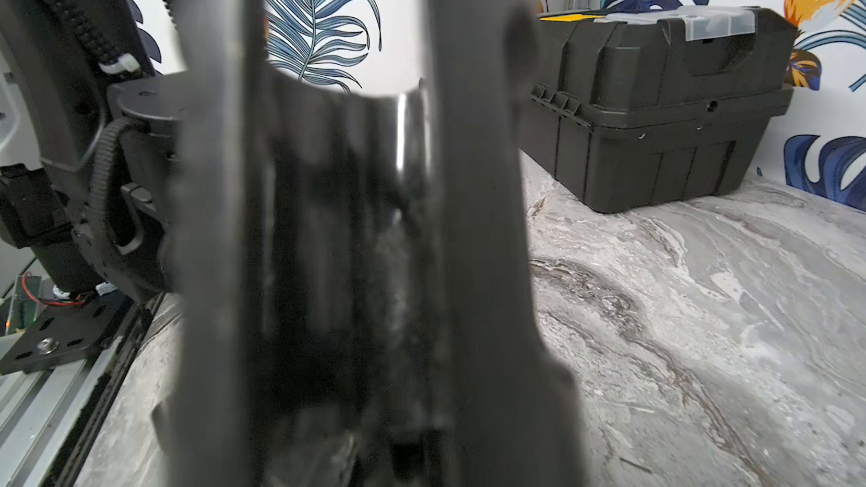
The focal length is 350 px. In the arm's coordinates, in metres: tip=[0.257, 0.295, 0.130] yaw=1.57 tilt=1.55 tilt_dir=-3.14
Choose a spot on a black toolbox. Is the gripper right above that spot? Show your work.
Black toolbox: at (660, 108)
Spot straight below the gripper: below the picture
Gap right in the picture ≈ 0.229 m
Gap up in the picture ≈ 0.289 m
Picture right, in the arm's axes = (cos(yaw), sin(yaw)) = (cos(1.57), sin(1.57)) = (0.001, 1.000)
Picture up, in the arm's axes = (-sin(yaw), cos(yaw)) = (-1.000, 0.001)
Move = gap right × picture right + gap up × picture up = 0.229 × (0.001, 1.000) + 0.289 × (-1.000, 0.001) = (-0.289, 0.229) m
New position = tip + move = (0.257, 0.295) + (-0.289, 0.229) = (-0.032, 0.524) m
Distance to move = √((-0.289)² + 0.229²) = 0.369 m
Lined up (within 0.02 m)? 0.369 ≥ 0.02, so no
